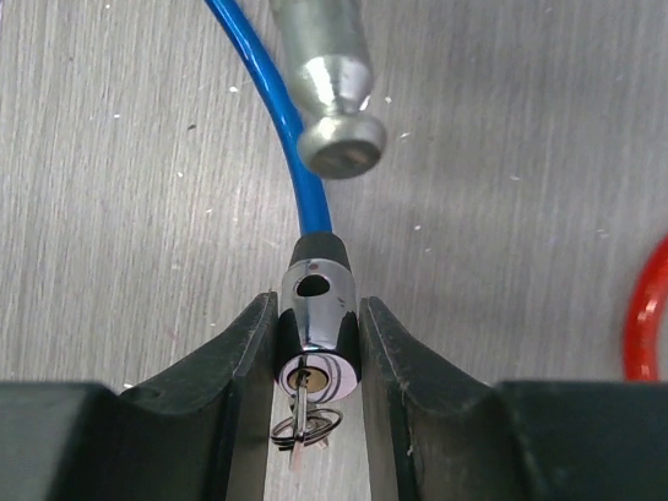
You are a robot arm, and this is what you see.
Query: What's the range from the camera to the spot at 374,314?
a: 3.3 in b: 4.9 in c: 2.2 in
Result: b
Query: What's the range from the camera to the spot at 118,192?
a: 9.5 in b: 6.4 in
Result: a
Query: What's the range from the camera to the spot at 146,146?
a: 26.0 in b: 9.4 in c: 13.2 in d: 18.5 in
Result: b
